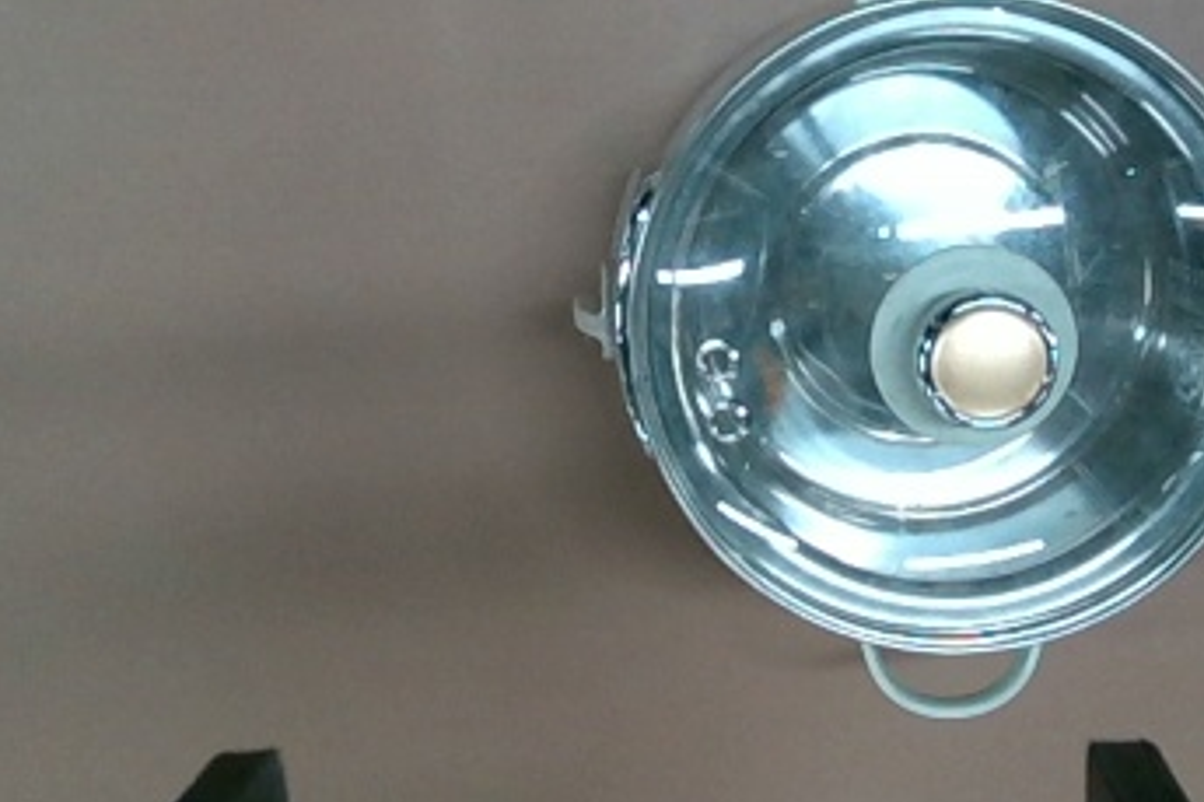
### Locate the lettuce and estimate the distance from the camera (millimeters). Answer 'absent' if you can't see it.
absent

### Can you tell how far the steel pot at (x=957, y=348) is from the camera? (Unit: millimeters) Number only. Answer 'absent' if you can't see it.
440

